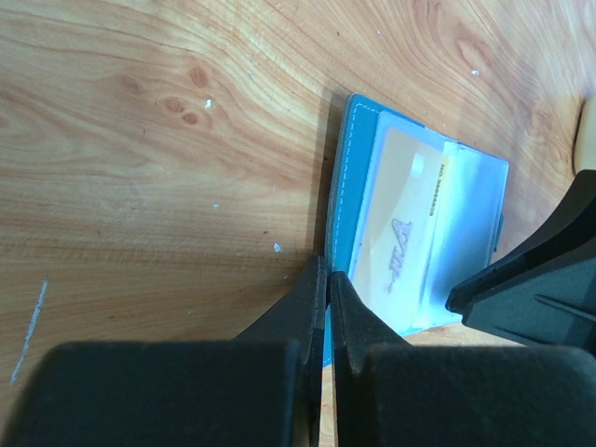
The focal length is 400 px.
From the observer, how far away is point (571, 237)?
20.5 centimetres

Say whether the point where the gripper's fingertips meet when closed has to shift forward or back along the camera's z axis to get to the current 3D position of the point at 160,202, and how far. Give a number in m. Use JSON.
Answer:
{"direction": "back", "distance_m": 0.040}

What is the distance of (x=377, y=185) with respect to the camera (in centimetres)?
15.3

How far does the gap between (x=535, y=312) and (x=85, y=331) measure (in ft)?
0.609

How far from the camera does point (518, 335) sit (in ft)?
0.604

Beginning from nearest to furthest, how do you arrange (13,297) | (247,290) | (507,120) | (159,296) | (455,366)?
(455,366), (13,297), (159,296), (247,290), (507,120)

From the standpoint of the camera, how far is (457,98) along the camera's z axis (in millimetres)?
215

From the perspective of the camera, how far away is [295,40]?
0.132 metres

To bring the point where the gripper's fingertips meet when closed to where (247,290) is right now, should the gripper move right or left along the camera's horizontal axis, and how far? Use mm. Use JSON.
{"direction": "left", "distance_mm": 29}

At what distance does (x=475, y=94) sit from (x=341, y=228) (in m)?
0.144

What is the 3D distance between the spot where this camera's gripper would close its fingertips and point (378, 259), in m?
0.026

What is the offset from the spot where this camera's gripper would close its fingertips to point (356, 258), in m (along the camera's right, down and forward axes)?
(0.010, -0.007, 0.004)

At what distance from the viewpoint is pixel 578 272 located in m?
0.182

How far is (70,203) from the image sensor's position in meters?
0.094

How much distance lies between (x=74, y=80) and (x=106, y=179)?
0.073ft

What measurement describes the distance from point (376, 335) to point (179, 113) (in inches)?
2.96

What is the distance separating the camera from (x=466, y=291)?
0.198 metres

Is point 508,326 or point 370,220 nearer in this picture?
point 370,220

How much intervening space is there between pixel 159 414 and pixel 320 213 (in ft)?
0.403

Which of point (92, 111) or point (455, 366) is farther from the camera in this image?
point (92, 111)

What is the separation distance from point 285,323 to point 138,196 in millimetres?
49

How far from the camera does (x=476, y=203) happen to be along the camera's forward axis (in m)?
0.212

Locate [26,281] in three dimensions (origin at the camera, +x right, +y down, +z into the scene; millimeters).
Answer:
(-58, 13, 91)

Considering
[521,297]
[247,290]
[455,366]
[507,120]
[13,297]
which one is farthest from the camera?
[507,120]

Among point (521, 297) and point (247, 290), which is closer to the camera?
point (247, 290)

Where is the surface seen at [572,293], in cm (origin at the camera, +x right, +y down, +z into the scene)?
(13.4, 3.4, 18.3)

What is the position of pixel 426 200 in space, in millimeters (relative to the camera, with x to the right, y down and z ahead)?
(58, -10, 178)
